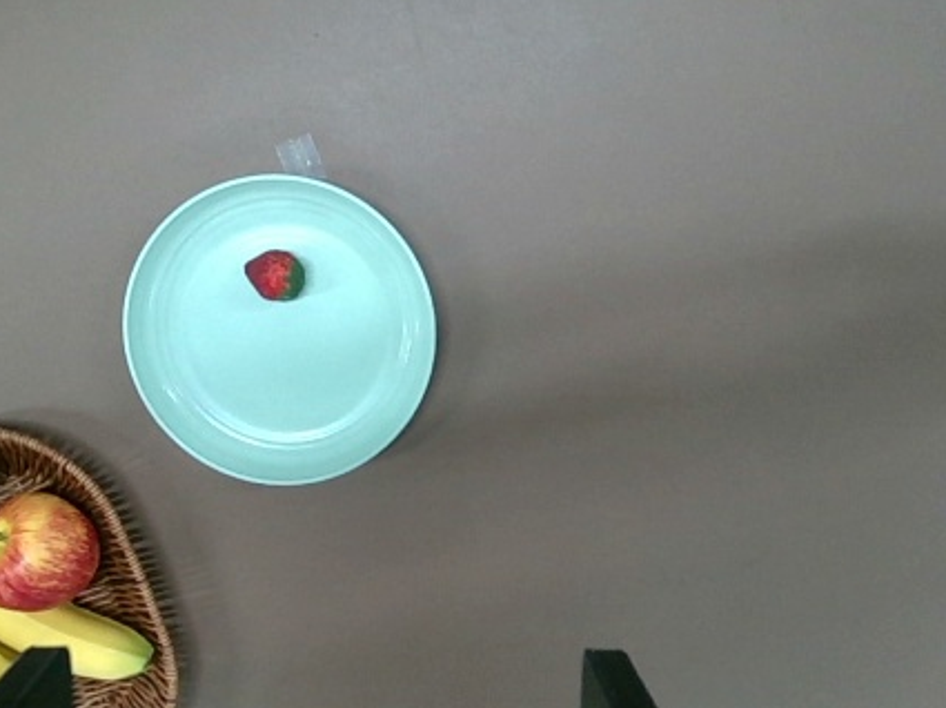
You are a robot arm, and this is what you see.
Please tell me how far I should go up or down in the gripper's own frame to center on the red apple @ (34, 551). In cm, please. 9.9 cm down
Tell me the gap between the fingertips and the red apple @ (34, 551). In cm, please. About 42.7 cm
